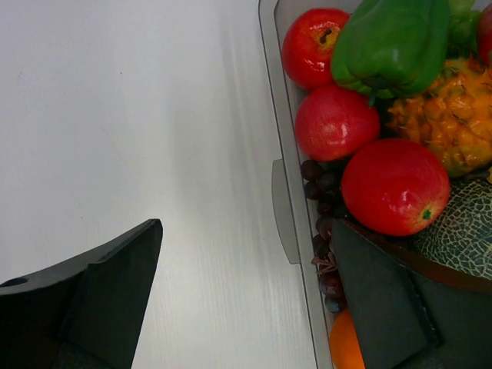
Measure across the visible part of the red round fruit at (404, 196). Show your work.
Actual size: about 7.9 cm
Opposite edges: (359, 151), (430, 222)
Size in the image = sqrt((430 - 359)^2 + (222 - 151)^2) = 100 px
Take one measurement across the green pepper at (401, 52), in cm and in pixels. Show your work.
Actual size: about 8.2 cm
Opposite edges: (333, 52), (445, 52)
Size in the image = 445 - 333 = 112 px
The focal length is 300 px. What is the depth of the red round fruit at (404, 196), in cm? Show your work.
Distance = focal length * actual size / size in the image = 300 * 7.9 / 100 = 23.7 cm
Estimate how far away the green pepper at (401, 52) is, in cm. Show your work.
Distance = focal length * actual size / size in the image = 300 * 8.2 / 112 = 22.0 cm
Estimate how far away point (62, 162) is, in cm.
35.4
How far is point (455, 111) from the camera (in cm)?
23.7
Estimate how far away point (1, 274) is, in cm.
35.9
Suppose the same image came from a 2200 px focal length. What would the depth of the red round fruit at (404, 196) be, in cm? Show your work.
Distance = focal length * actual size / size in the image = 2200 * 7.9 / 100 = 173.8 cm
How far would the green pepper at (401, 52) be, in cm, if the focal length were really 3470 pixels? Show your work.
Distance = focal length * actual size / size in the image = 3470 * 8.2 / 112 = 254.1 cm
